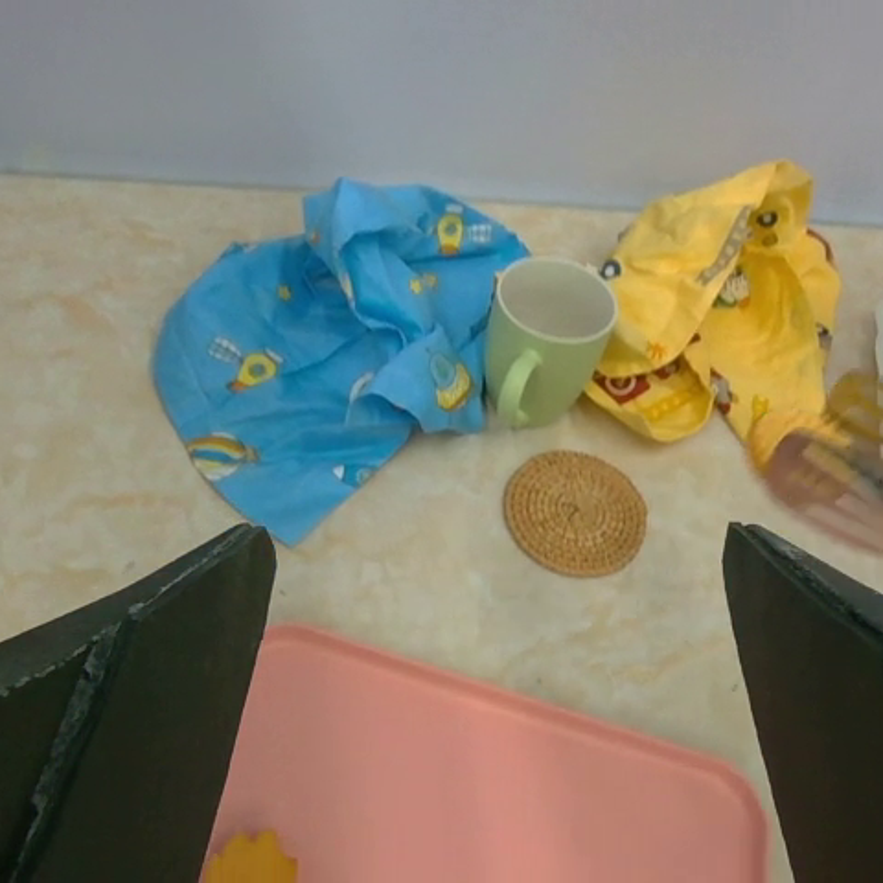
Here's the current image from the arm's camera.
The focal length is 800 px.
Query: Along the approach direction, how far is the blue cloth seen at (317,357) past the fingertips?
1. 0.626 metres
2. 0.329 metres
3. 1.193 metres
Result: 2
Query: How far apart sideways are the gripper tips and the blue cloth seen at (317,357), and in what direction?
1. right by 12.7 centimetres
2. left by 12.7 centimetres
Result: 2
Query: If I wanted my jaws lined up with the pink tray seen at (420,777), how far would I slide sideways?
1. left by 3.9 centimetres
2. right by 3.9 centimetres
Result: 1
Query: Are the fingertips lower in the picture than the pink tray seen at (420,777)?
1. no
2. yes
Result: 1
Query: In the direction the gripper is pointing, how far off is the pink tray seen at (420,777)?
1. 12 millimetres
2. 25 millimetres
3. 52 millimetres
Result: 3
